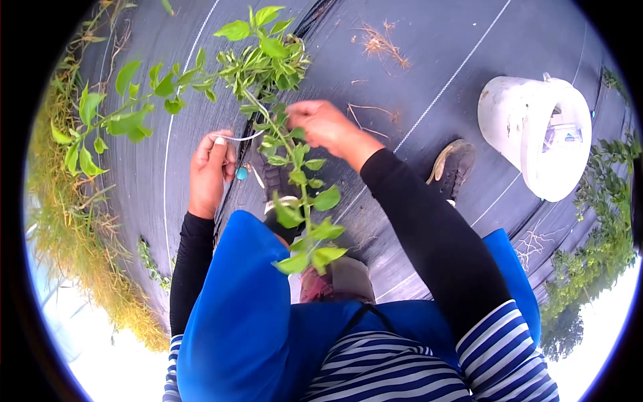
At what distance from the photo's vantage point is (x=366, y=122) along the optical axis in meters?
0.399

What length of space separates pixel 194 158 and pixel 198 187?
0.047m

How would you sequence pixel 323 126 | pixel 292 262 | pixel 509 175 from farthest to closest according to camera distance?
1. pixel 509 175
2. pixel 323 126
3. pixel 292 262

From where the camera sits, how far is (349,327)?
334 mm

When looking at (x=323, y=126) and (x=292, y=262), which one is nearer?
(x=292, y=262)

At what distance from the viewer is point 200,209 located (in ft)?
0.843

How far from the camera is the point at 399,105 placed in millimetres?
377

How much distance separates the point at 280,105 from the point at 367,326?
0.401 m

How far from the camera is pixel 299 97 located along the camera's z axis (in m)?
0.355

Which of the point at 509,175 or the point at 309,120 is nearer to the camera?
the point at 309,120

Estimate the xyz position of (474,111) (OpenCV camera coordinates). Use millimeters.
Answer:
(343, -231, 382)

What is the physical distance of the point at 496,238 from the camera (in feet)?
0.983

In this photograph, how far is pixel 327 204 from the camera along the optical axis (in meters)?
0.213

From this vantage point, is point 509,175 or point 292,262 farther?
point 509,175

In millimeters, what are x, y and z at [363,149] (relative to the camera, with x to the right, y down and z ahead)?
(36, -70, 252)

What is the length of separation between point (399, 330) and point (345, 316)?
0.369 feet

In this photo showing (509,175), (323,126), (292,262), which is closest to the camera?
(292,262)

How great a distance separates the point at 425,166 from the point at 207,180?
0.473m

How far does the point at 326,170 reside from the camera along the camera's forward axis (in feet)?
1.526

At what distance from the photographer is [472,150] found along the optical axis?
405 mm

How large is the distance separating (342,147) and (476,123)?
395 mm

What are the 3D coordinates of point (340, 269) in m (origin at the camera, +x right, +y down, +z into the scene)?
(0.017, 0.194, 0.600)

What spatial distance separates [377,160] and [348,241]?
0.405m
